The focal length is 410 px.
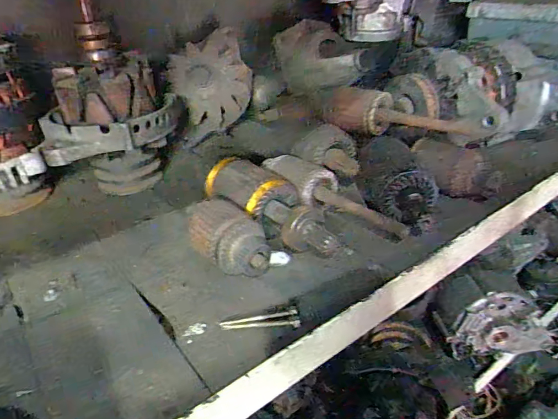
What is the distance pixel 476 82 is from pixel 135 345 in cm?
43.3

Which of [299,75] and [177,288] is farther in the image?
[299,75]

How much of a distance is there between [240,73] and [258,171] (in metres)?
0.254

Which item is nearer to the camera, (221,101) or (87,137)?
(87,137)

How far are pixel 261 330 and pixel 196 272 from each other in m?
0.095

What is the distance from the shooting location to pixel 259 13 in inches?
25.25

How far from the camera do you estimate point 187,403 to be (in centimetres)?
26.3

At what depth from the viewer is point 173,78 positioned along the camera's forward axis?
1.926ft

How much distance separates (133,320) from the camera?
0.328 meters

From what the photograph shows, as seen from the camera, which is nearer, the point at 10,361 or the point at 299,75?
the point at 10,361

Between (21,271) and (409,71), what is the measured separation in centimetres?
47.5

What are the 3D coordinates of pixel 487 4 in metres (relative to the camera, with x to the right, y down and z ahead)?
(0.314, -0.310, 0.618)

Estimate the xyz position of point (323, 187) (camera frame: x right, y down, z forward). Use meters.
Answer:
(0.047, -0.023, 0.424)

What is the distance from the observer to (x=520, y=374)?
0.844 meters

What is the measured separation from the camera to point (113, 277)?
37.6 centimetres

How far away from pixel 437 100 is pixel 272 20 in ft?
1.036

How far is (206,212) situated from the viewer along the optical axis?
1.189 feet

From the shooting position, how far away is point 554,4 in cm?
55.0

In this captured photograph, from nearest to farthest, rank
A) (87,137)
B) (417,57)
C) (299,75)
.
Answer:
(87,137)
(417,57)
(299,75)

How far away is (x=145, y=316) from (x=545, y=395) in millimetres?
911

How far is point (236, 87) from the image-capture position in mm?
605

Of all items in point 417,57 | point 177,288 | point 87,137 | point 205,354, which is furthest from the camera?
point 417,57

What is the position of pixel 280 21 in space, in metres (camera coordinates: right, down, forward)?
(0.003, -0.296, 0.646)
